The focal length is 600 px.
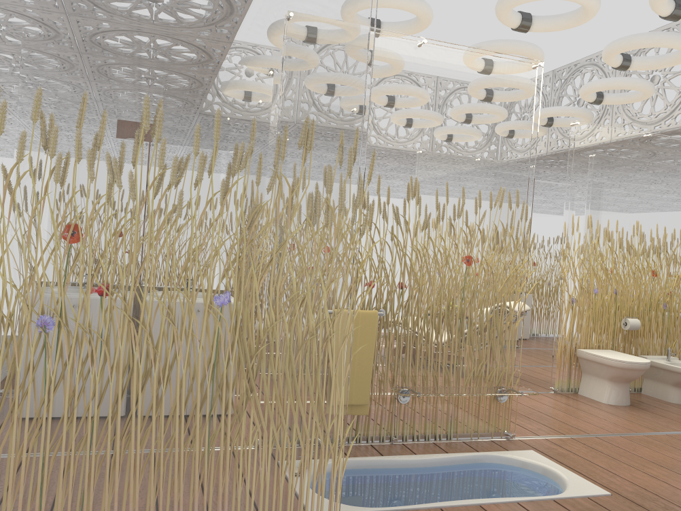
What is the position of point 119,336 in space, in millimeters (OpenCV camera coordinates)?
(-787, 289, 2143)

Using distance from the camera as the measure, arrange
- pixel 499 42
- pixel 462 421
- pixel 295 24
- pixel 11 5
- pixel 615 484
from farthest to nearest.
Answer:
1. pixel 499 42
2. pixel 462 421
3. pixel 615 484
4. pixel 295 24
5. pixel 11 5

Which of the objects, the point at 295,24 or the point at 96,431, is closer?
the point at 96,431

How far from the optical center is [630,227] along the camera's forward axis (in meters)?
5.96

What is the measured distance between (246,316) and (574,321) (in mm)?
4390

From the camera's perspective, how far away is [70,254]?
208 centimetres

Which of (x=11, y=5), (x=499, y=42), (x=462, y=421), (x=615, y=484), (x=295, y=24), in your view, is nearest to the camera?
(x=11, y=5)

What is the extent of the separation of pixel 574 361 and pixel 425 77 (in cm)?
338

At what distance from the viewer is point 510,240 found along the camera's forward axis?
4.09 meters

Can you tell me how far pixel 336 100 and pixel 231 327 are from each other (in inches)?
38.2

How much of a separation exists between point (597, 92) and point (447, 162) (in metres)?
3.44

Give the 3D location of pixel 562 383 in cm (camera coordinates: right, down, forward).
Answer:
(212, 123, 577)

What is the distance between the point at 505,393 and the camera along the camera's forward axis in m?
3.83

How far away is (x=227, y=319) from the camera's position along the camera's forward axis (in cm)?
226

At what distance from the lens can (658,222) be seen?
6.07 meters

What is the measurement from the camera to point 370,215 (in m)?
2.49

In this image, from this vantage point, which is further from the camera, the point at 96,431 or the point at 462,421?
the point at 462,421

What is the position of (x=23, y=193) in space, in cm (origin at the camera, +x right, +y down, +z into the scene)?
(-107, -21, 203)

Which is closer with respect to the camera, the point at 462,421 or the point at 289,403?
the point at 289,403

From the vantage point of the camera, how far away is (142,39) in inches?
84.0

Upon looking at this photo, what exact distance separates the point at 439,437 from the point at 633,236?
10.9ft

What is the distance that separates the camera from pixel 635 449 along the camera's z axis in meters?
4.15

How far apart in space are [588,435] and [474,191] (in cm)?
202
